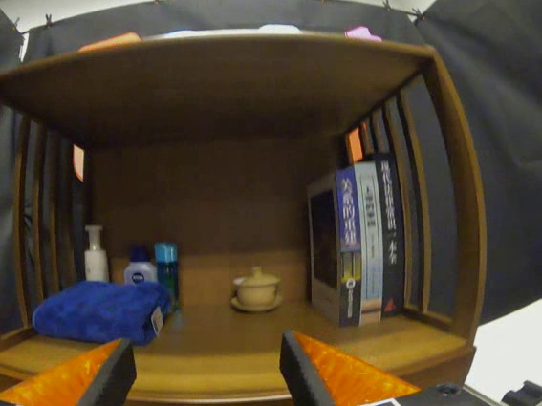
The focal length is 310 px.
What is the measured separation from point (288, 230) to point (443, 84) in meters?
0.43

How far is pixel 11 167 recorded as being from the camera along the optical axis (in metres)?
0.87

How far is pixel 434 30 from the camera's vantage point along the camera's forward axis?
50.55 inches

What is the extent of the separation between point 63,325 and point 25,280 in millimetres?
90

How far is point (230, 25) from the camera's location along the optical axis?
3.853ft

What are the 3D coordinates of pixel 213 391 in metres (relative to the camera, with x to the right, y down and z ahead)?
(-0.045, 0.205, 0.243)

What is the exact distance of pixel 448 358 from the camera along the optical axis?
27.3 centimetres

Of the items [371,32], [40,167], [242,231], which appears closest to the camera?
[40,167]

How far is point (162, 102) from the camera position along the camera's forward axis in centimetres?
43.4

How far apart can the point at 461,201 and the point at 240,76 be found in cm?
32.8

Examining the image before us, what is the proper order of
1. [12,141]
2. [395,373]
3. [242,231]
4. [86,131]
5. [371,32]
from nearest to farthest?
[395,373]
[86,131]
[242,231]
[12,141]
[371,32]

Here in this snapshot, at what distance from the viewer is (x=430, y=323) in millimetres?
364

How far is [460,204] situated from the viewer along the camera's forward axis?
323 millimetres

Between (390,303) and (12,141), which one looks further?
(12,141)

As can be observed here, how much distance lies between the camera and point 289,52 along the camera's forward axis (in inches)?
13.18

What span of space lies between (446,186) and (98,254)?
123.8 cm

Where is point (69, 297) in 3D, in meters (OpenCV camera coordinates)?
(-0.287, 0.159, 0.367)

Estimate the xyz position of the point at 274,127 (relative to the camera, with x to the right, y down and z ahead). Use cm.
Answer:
(1.1, -16.7, 59.2)

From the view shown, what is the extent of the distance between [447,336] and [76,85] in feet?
2.00

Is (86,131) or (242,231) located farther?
(242,231)

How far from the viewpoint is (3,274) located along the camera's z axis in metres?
0.75

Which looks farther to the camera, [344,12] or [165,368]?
[344,12]

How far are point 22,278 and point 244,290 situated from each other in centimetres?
35.4
